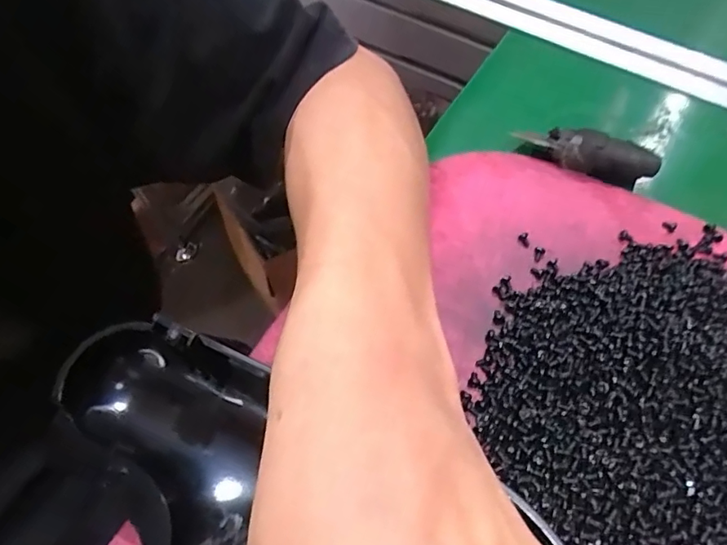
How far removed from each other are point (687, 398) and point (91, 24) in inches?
10.72

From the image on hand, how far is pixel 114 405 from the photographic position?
7.89 inches

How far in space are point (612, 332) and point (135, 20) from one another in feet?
0.767

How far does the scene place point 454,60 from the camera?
0.398 metres

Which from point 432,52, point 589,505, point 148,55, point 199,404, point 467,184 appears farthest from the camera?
point 432,52

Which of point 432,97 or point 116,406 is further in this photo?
point 432,97

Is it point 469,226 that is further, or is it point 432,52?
point 432,52

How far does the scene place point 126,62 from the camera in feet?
0.756

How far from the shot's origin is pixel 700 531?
0.181 m

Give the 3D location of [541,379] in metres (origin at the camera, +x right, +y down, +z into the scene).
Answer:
(0.071, 0.043, 0.208)

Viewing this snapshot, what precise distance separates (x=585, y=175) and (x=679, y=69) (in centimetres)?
13.1

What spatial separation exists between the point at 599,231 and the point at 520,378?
8.7 cm

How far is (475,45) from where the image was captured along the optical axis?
1.221 feet

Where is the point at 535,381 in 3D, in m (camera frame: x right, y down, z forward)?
(0.069, 0.044, 0.209)

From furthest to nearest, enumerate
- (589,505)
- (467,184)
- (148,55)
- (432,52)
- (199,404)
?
(432,52), (467,184), (148,55), (199,404), (589,505)

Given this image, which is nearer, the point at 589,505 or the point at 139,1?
the point at 589,505

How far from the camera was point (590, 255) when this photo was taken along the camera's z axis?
240 millimetres

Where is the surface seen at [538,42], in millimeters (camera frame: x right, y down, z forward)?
(113, -147, 333)

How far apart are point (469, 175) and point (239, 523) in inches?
7.30

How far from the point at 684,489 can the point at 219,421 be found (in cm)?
17.2

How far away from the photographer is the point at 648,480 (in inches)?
7.27

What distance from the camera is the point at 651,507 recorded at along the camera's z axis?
18.3cm

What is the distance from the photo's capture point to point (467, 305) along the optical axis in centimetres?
23.5
